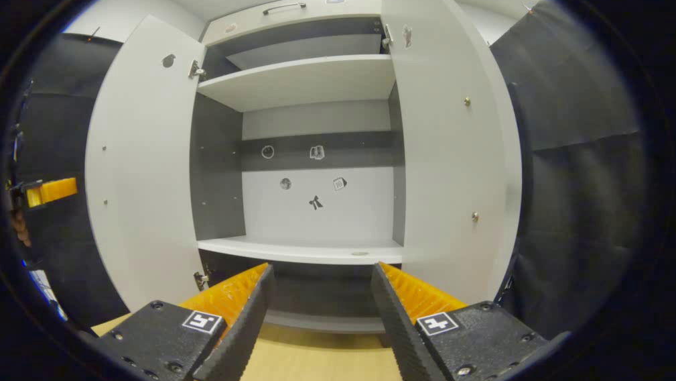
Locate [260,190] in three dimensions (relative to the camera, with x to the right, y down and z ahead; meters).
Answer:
(-0.258, 0.000, 0.687)

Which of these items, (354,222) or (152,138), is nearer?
(152,138)

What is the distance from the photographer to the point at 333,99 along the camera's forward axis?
0.598 metres

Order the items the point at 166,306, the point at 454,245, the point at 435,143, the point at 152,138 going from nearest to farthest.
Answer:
the point at 166,306, the point at 454,245, the point at 435,143, the point at 152,138

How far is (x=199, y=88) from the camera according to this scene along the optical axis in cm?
40.8

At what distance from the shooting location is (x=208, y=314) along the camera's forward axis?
2.63 inches

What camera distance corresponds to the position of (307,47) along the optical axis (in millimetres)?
491

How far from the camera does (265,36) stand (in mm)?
411

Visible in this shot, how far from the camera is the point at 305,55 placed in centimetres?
53.3

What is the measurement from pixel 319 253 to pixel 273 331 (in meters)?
0.364

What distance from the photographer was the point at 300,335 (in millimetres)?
492

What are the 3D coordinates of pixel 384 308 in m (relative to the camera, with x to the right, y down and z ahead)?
(0.029, 0.080, 0.109)

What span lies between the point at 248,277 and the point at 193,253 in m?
0.451

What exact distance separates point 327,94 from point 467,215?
54.0 centimetres

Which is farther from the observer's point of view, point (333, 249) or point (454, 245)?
point (333, 249)

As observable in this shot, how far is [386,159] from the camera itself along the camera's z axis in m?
0.620

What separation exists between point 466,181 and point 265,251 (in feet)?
1.352

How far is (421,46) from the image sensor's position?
18.8 cm

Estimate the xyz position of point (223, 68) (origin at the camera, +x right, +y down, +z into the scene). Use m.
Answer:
(-0.343, -0.422, 0.487)

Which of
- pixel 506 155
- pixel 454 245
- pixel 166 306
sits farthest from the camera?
pixel 454 245

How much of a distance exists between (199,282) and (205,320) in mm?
514

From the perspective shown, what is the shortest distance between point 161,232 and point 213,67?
0.521 m

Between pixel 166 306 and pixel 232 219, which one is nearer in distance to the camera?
pixel 166 306
